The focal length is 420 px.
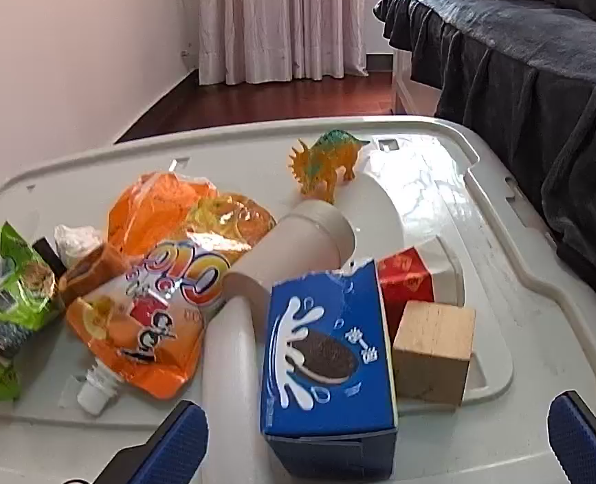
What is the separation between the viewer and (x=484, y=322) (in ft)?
0.74

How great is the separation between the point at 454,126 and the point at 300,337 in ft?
1.23

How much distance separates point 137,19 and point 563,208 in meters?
1.59

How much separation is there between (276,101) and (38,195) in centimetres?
138.9

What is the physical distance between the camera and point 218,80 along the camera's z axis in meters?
1.96

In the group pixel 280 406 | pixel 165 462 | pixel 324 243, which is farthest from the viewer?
pixel 324 243

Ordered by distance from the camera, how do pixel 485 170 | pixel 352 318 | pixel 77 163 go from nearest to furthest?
pixel 352 318, pixel 485 170, pixel 77 163

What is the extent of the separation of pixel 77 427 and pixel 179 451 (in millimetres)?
155

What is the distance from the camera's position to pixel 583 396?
0.571 feet

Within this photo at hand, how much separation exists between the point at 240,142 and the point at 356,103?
4.134ft

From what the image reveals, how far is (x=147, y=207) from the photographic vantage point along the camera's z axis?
0.30 metres

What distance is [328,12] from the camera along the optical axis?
173.0 centimetres

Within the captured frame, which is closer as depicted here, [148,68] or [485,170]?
[485,170]

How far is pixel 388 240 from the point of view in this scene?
0.30 m

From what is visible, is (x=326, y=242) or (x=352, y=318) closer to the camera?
(x=352, y=318)

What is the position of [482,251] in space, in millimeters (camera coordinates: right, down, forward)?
(131, 5, 283)

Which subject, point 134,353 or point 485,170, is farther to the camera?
point 485,170

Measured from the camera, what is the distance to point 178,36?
5.761ft

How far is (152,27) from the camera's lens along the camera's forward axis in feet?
4.89

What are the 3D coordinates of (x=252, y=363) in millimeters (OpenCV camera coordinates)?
(-23, 57, 197)

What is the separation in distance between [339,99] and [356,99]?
0.07 metres

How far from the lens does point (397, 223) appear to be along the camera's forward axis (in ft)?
1.04

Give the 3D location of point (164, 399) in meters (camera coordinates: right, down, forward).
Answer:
(-0.074, 0.081, 0.208)
